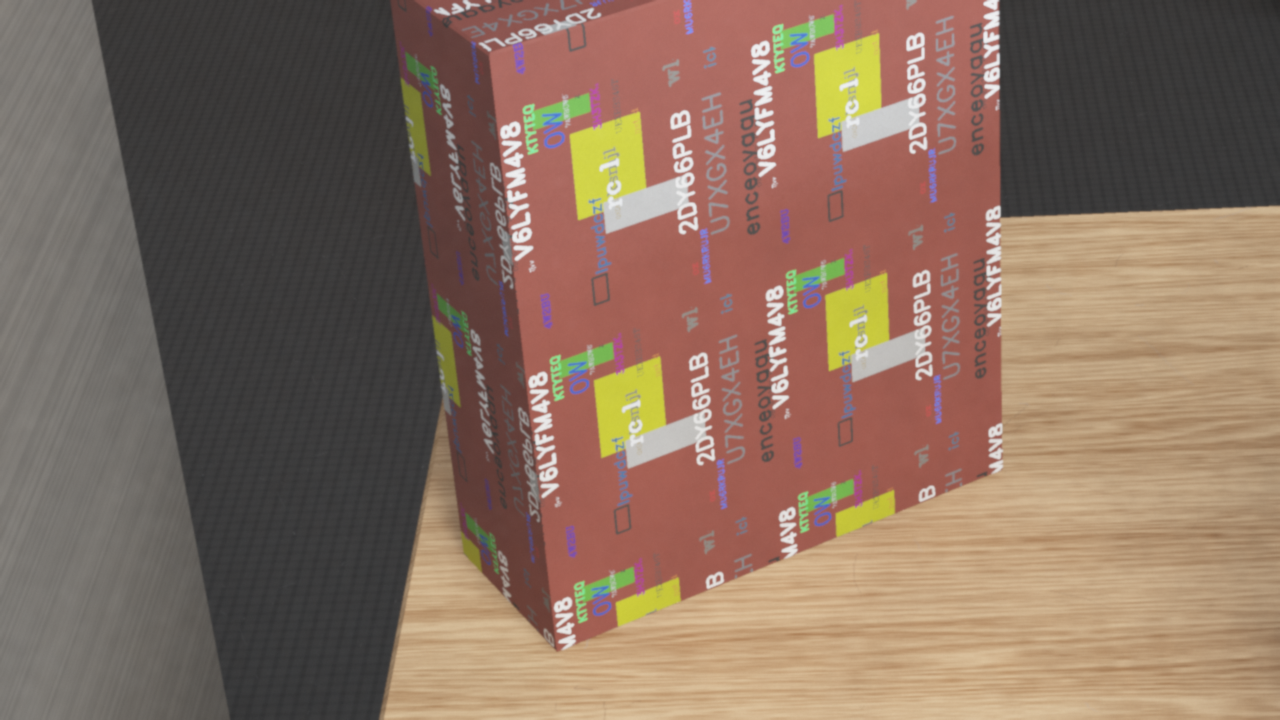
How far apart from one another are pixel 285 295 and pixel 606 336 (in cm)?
166.7

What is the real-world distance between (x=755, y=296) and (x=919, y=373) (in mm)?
78

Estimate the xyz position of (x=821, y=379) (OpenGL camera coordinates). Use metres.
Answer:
(0.057, -0.006, -0.892)

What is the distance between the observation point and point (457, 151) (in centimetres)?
82.0

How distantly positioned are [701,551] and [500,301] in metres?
0.12

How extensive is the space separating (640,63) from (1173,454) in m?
0.26

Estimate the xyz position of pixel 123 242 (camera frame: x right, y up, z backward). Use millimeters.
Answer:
(-205, 47, -1116)

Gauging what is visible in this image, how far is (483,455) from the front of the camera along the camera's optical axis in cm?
88.5

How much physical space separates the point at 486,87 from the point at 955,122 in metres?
0.17

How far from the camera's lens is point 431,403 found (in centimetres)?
230.8

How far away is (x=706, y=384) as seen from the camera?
0.87m

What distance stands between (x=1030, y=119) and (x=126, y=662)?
169.7 centimetres

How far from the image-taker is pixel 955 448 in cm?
93.6

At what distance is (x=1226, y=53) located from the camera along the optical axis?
2.74 metres

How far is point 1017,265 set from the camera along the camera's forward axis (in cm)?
106.8

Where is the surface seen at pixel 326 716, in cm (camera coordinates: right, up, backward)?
(-21.9, -24.9, -196.9)

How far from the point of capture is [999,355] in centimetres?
92.7

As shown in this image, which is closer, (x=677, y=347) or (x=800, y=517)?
(x=677, y=347)

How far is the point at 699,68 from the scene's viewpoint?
814 mm
